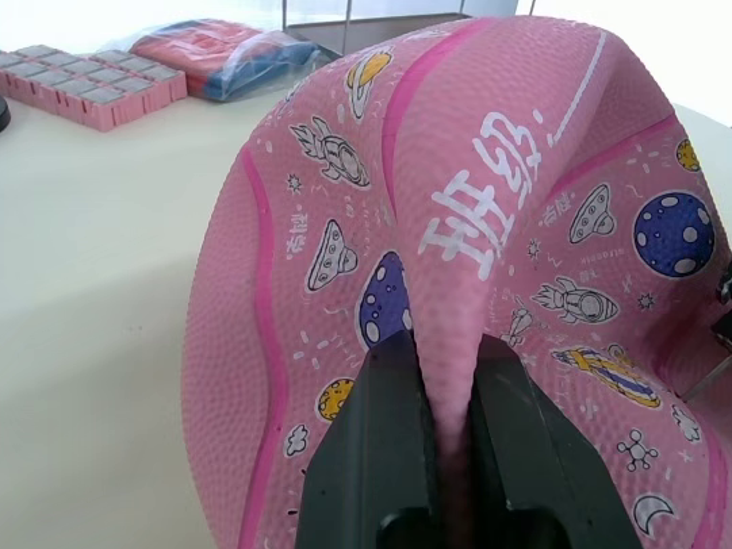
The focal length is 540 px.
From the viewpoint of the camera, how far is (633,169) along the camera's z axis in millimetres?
143

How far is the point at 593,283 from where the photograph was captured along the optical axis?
14.7 centimetres

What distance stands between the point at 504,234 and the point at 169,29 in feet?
1.702

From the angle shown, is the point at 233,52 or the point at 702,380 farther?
the point at 233,52

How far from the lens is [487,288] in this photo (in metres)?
0.070

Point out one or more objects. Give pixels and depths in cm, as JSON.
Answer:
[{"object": "pink bag", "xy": [487, 240], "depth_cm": 7.1}]

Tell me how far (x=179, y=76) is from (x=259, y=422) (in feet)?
1.306

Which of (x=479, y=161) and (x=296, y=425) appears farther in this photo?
(x=296, y=425)

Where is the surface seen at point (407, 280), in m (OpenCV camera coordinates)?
(0.006, 0.001, 0.072)

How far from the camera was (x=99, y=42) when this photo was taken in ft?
1.698

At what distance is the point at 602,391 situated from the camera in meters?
0.107

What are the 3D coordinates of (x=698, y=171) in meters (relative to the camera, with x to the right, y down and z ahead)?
(0.090, -0.028, 0.142)

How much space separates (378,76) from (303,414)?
68 mm

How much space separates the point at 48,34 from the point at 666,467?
1.888ft

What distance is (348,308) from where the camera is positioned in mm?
119

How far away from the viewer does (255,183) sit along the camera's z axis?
0.463 ft

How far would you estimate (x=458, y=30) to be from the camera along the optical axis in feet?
0.342

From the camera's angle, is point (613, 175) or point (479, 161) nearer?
point (479, 161)
